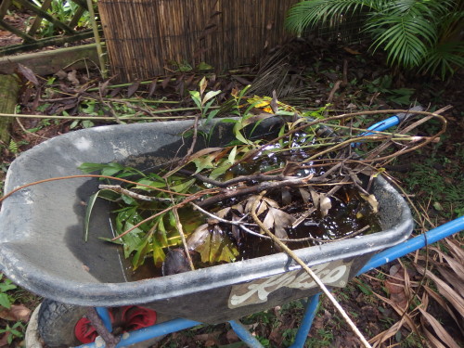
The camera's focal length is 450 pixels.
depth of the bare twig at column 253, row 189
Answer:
approx. 39.4in
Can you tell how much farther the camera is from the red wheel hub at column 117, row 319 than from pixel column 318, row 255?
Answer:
approx. 10.3in
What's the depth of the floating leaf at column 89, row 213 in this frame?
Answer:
approx. 37.4in
